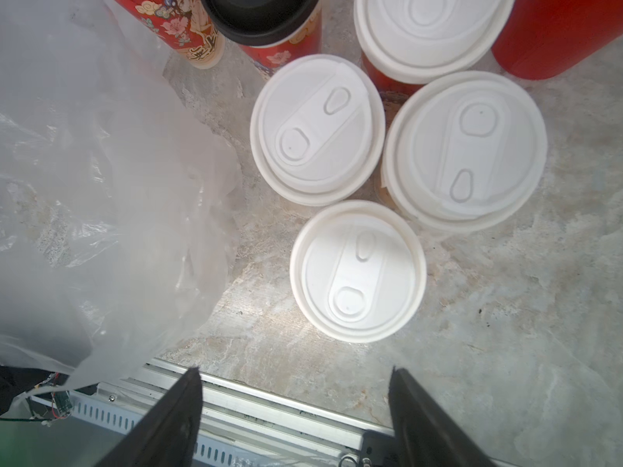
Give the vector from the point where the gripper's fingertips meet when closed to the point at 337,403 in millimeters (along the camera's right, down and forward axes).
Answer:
(39, 167, 266)

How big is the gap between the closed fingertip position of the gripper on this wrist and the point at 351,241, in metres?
0.09

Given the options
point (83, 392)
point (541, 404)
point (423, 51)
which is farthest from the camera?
point (83, 392)

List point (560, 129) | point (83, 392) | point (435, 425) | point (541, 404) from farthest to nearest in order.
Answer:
point (83, 392), point (541, 404), point (560, 129), point (435, 425)

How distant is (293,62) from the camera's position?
0.555ft

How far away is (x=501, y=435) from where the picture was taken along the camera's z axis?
1.112 ft

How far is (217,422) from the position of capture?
15.10 inches

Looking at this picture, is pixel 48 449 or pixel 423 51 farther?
pixel 48 449

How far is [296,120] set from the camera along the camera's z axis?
164mm

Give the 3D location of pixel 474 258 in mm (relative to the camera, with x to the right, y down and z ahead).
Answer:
(199, 29, 330)

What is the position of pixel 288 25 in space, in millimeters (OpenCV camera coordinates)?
(-16, -129, 173)

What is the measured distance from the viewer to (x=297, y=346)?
363 millimetres

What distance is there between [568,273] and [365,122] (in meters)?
0.33

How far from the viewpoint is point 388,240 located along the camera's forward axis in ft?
0.54

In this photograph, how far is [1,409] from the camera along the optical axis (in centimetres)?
32.9

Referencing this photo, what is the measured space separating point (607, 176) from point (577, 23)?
0.17 metres

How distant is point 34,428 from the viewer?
42.1cm

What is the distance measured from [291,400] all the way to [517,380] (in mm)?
290

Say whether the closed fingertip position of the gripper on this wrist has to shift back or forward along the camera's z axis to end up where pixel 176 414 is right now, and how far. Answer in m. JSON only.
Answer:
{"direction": "back", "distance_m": 0.022}

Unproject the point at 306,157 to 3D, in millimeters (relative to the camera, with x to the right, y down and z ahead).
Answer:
(-4, -45, 165)

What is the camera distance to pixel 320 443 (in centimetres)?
36.7

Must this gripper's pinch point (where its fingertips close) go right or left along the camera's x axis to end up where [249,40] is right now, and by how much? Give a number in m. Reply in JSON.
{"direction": "left", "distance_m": 0.040}

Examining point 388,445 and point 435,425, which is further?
point 388,445

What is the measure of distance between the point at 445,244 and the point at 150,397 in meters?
0.48

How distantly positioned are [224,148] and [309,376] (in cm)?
31.8

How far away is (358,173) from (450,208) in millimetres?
58
